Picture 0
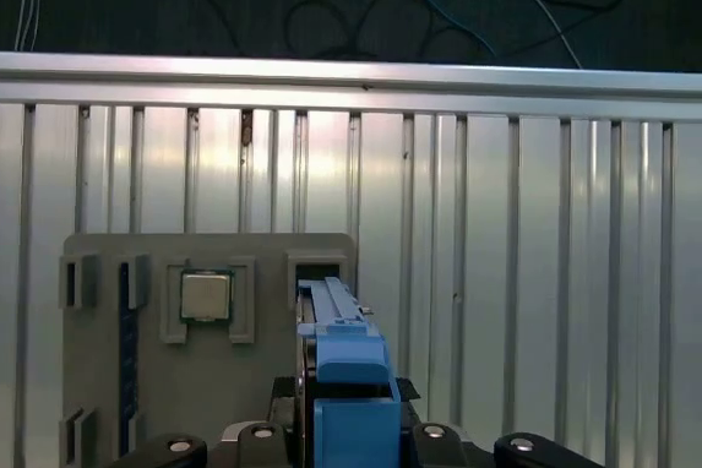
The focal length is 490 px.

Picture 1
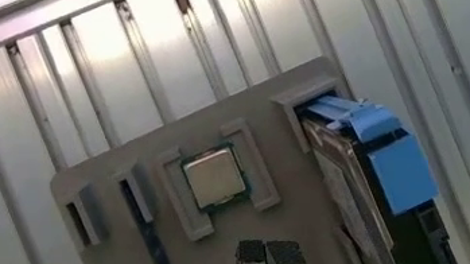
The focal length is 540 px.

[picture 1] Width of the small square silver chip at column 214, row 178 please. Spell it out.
three centimetres

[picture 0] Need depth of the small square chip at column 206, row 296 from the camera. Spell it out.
thirty-three centimetres

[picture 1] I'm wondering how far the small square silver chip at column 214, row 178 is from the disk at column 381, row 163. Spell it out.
sixteen centimetres

